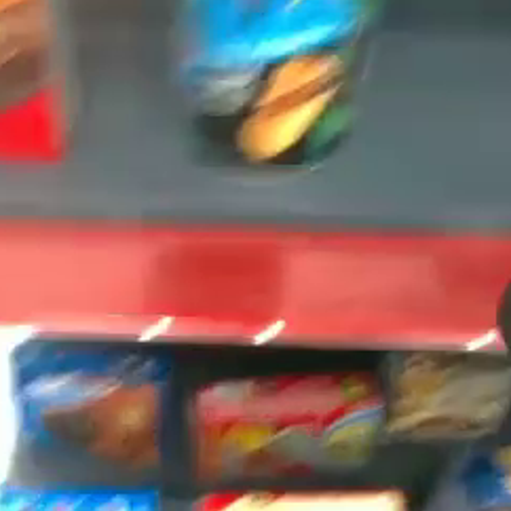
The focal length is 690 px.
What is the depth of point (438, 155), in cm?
26.4
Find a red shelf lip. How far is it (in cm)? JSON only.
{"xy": [125, 281], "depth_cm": 25.2}
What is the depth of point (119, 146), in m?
0.268
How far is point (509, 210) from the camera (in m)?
0.242
